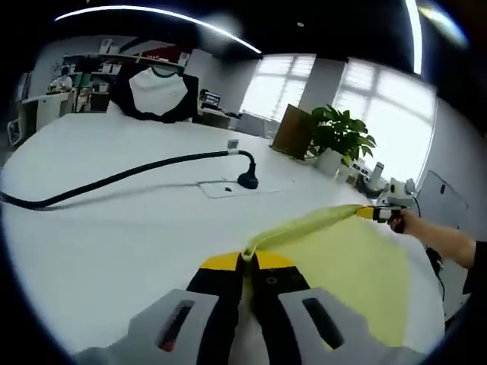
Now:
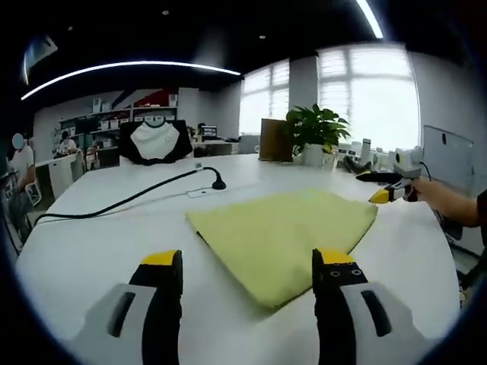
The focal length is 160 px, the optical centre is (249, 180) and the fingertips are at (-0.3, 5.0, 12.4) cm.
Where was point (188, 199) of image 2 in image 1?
[207, 199]
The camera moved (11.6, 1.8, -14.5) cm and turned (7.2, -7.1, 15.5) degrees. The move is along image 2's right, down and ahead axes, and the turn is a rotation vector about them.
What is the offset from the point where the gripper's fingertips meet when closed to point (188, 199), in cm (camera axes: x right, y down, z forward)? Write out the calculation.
Same point in image 1: (207, 199)
Lens distortion: small
Corrected for the turn = (207, 199) rotated by (-7.2, 7.1, -15.5) degrees = (236, 227)
Shift in x = 236 − 188 = 48 px
Pixels from centre = 236 − 249 = -13 px
Depth = (focal length × move right − pixels from centre × move ahead) ÷ shift = (160 × 11.6 − (-13) × (-14.5)) ÷ 48 = (1856 − 188.5) ÷ 48 = 1667.5 ÷ 48 = 34.7 cm
Right of the camera ≈ -14.0 cm
Down from the camera ≈ 4.4 cm
Offset = (right, down, depth) − fingertips = (-14.0, 4.4, 34.7) − (-0.3, 5.0, 12.4) = (-13.7, -0.6, 22.3) cm
If I closed now, would that point be between the fingertips? no
